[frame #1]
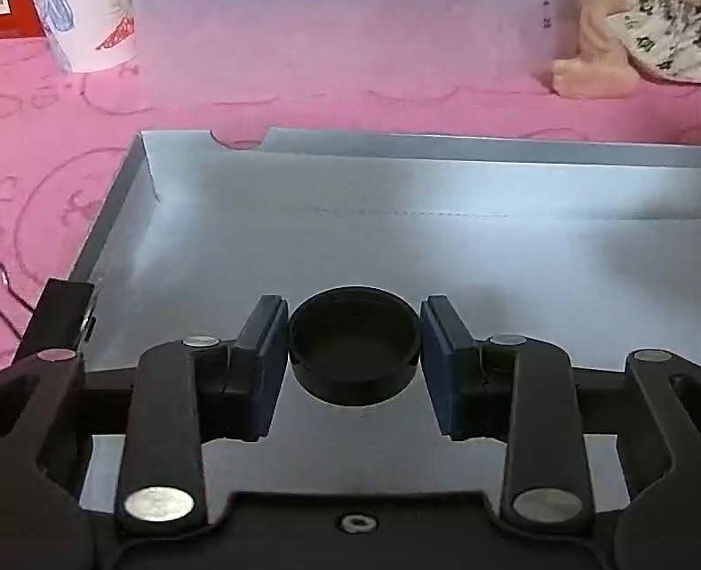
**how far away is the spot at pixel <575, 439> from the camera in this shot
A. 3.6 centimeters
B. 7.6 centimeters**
B

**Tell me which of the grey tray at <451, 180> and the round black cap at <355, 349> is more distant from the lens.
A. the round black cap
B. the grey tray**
B

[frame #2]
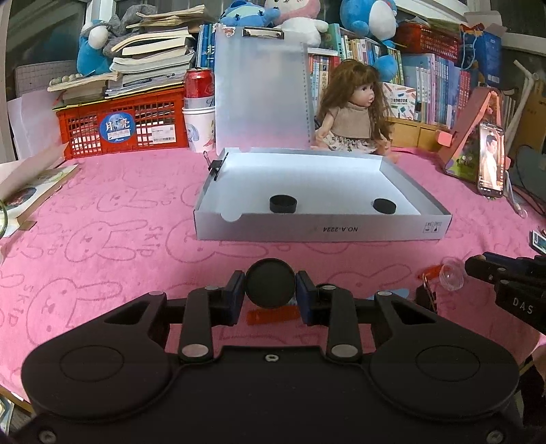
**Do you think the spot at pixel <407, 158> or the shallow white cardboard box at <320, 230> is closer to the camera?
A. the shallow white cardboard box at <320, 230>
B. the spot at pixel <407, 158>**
A

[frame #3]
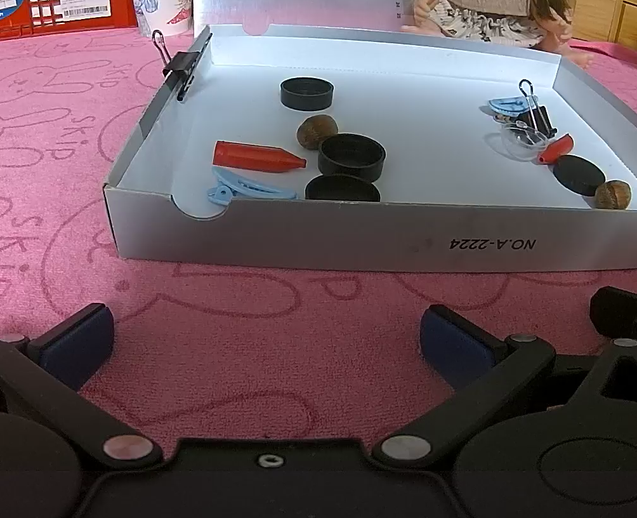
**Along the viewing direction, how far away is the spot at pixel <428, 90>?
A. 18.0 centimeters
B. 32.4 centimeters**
B

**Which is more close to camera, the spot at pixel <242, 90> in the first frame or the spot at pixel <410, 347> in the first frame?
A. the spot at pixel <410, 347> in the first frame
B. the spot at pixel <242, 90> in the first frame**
A

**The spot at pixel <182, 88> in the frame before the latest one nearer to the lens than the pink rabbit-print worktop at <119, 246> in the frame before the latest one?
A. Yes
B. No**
B

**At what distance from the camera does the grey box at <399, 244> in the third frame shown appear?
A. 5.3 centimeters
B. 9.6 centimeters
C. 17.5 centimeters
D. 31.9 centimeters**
C

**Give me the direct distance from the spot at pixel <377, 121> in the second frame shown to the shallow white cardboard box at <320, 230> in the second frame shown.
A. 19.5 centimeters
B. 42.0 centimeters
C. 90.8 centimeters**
B

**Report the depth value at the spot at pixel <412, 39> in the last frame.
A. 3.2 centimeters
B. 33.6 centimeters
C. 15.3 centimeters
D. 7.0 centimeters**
B

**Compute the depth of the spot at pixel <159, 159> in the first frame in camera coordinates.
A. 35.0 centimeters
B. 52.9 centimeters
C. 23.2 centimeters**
C

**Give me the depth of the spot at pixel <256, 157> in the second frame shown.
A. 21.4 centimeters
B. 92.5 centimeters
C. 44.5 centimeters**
C

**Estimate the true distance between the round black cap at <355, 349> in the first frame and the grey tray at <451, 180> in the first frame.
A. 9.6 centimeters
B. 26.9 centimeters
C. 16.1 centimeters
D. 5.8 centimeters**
A

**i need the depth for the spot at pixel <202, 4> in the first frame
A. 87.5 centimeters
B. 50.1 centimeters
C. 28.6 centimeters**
C

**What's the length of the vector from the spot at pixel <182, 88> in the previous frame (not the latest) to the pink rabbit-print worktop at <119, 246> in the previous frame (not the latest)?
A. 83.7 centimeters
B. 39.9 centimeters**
B

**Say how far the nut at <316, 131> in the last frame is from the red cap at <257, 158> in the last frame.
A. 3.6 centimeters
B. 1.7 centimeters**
A

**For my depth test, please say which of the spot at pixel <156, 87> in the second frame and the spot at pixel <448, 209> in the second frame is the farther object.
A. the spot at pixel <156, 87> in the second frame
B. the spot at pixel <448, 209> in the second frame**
A

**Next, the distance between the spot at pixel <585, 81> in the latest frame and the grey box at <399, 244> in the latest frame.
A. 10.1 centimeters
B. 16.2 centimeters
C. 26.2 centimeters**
C

